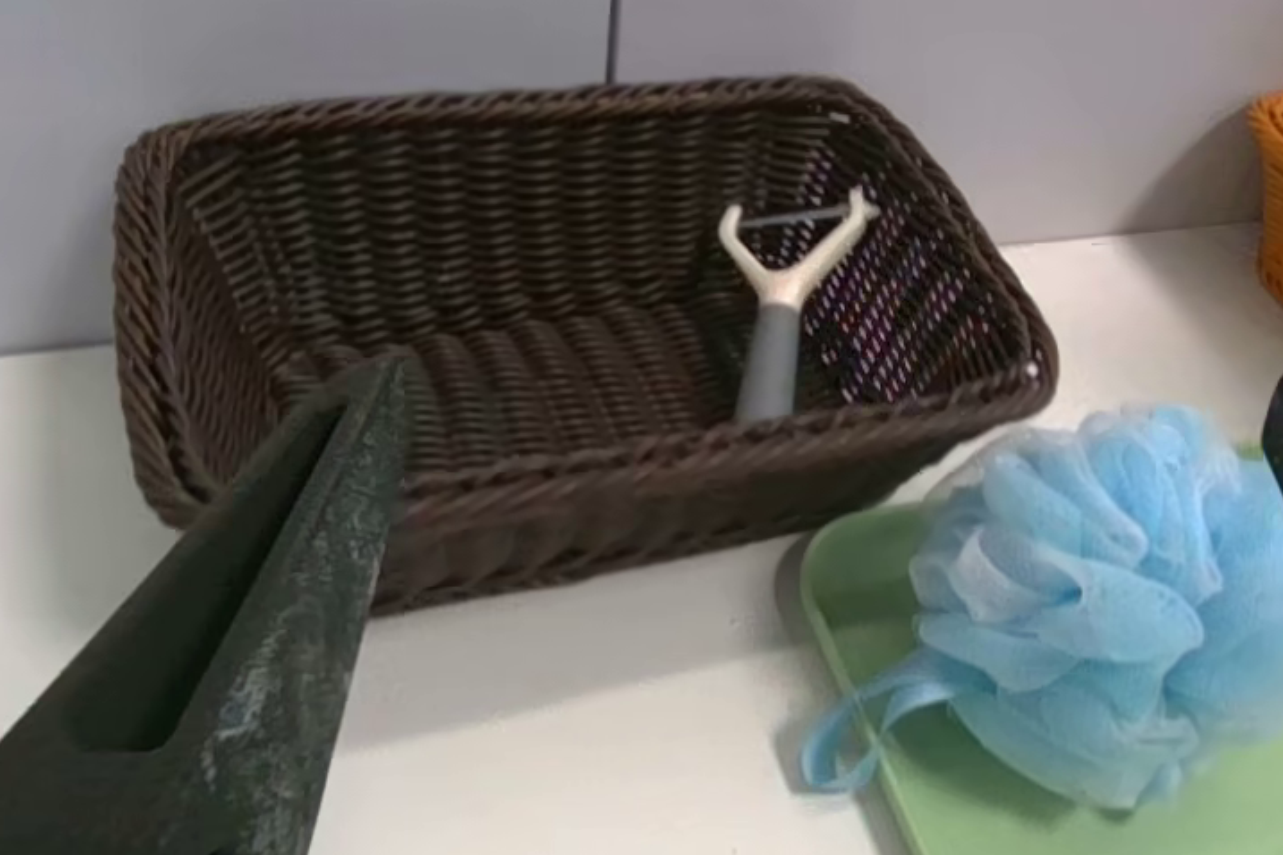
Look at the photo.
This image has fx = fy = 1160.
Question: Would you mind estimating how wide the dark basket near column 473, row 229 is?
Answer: Approximately 188 millimetres.

